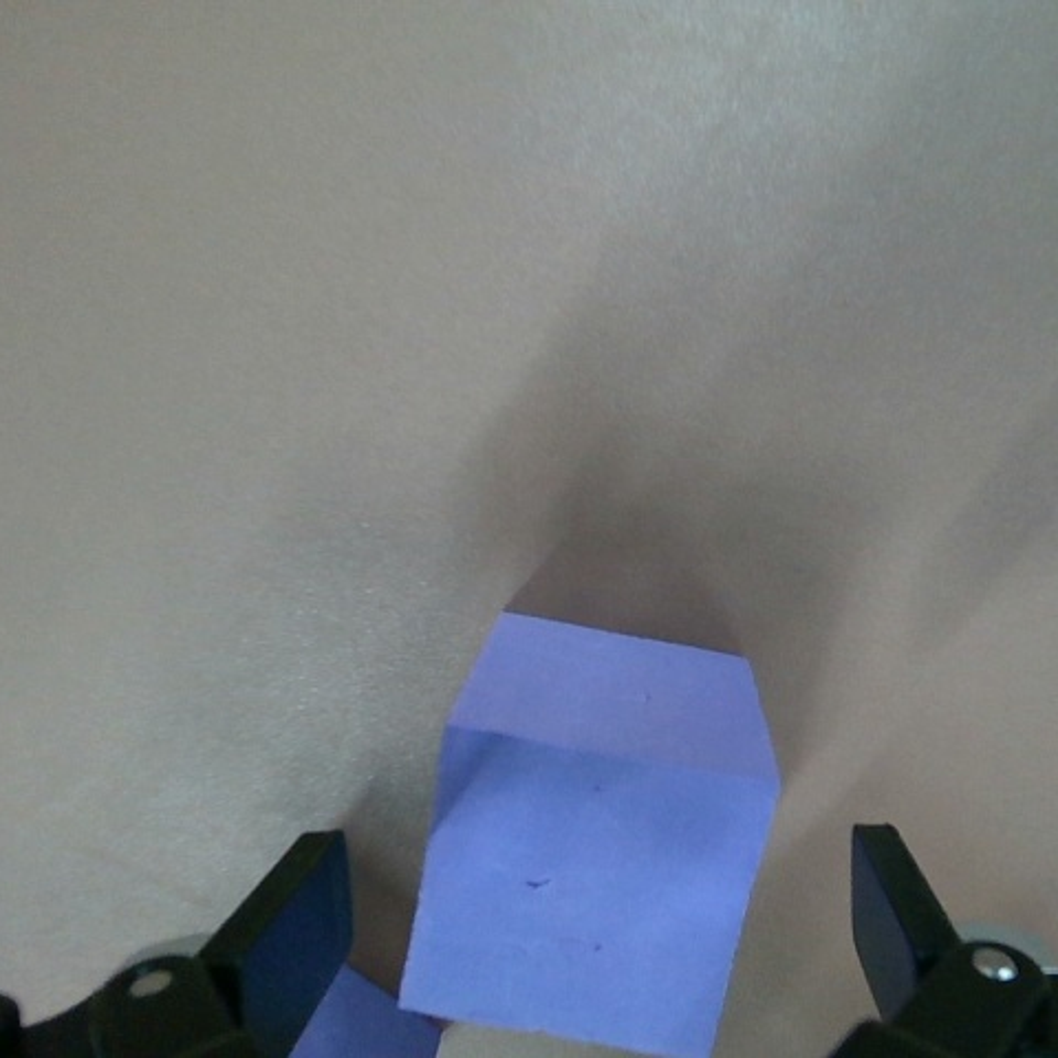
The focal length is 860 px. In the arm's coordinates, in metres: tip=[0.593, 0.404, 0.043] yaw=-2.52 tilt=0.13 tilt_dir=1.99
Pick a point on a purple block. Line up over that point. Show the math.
Purple block: at (598, 884)
Where the gripper would land: (601, 843)
Offset right in the image: about 0.000 m
Offset up in the image: about -0.001 m
Image right, in the arm's axes = (cos(yaw), sin(yaw)) = (cos(-2.52), sin(-2.52)) = (-0.813, -0.582)
Image up, in the arm's axes = (-sin(yaw), cos(yaw)) = (0.582, -0.813)
Move = offset right * image right + offset up * image up = 0.000 * (-0.813, -0.582) + (-0.001) * (0.582, -0.813) = (-0.001, 0.001) m
Target = tip + move = (0.593, 0.404) + (-0.001, 0.001) = (0.592, 0.405) m
Distance to move = sqrt((-0.001)^2 + 0.001^2) = 0.001 m
Lined up before moving (within 0.02 m)? 0.001 < 0.02, so yes
